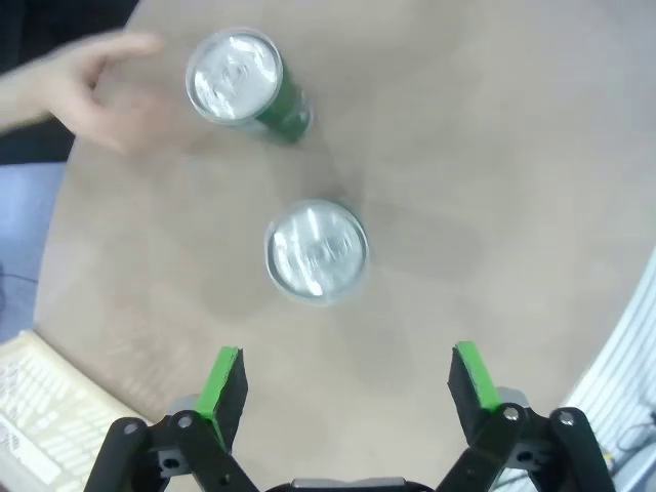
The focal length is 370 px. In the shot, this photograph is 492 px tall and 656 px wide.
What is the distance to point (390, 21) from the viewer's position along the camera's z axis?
0.909 ft

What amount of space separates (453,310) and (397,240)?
0.082 m

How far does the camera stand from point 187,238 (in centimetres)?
32.7

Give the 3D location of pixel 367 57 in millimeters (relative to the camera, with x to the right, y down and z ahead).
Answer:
(35, -166, 285)

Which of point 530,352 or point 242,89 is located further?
point 530,352

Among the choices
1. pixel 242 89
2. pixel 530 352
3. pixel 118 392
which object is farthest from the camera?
pixel 118 392

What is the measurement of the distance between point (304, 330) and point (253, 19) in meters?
0.288

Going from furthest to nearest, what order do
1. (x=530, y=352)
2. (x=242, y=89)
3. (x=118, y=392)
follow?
(x=118, y=392)
(x=530, y=352)
(x=242, y=89)

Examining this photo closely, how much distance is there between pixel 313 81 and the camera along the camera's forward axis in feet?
0.962

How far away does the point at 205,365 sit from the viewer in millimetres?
349

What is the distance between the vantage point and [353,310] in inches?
12.81

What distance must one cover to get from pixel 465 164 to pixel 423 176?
0.039 meters

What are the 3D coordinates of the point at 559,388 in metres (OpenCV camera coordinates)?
(0.247, 0.144, 0.322)

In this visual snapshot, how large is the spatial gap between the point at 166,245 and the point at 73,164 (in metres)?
0.147

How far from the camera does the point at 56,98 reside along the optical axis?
0.215 m

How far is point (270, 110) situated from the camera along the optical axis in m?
0.188

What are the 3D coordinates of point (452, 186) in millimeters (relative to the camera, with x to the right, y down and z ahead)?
(106, -57, 299)

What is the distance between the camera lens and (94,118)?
0.742ft

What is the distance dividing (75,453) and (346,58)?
0.454 metres

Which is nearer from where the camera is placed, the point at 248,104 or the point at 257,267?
the point at 248,104

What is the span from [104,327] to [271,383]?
0.646ft

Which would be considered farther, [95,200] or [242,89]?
[95,200]

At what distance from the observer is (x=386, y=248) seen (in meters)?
0.313
